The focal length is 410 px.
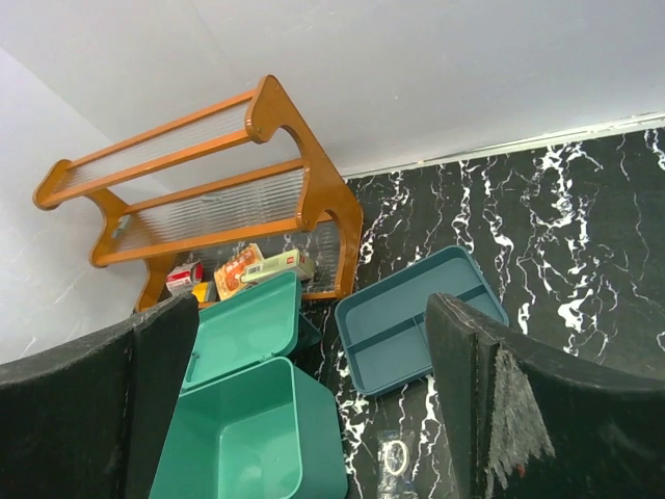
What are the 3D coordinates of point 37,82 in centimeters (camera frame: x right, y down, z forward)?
(-59.2, -34.2, 81.0)

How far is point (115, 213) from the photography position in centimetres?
82.4

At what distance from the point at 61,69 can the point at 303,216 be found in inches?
24.66

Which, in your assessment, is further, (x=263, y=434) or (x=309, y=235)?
(x=309, y=235)

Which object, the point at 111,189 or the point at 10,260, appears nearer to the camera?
the point at 10,260

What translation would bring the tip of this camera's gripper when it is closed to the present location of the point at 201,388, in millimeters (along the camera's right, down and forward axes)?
(-166, 160, 385)

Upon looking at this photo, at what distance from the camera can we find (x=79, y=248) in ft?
2.821

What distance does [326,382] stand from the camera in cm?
59.7

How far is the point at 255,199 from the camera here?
2.216 feet

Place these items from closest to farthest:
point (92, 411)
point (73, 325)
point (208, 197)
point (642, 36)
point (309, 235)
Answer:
point (92, 411) < point (642, 36) < point (208, 197) < point (309, 235) < point (73, 325)

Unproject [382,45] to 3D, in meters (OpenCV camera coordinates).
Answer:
(0.074, -0.311, 0.608)

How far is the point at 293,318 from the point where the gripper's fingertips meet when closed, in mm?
406

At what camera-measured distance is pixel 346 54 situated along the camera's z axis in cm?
63.4

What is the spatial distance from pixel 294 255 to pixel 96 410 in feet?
1.957

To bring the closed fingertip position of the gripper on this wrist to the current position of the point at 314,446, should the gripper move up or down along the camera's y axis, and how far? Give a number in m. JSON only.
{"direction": "down", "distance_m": 0.199}

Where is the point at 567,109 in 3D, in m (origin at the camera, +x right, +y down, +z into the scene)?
(0.359, -0.220, 0.620)

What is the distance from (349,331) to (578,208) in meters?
0.367

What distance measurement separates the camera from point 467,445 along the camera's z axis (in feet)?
0.347

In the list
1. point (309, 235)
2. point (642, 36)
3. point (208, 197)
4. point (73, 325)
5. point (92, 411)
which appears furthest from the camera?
point (73, 325)

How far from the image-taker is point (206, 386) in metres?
0.533

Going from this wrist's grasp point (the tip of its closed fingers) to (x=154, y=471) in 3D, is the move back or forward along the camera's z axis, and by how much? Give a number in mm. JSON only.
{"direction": "back", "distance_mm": 38}

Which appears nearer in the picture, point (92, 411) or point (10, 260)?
point (92, 411)

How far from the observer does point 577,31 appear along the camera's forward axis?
0.529 meters

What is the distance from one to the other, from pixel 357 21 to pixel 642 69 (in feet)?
1.296

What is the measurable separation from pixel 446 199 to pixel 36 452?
0.666 metres

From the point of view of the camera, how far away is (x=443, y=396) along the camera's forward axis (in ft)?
0.418

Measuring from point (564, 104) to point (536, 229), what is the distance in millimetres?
206
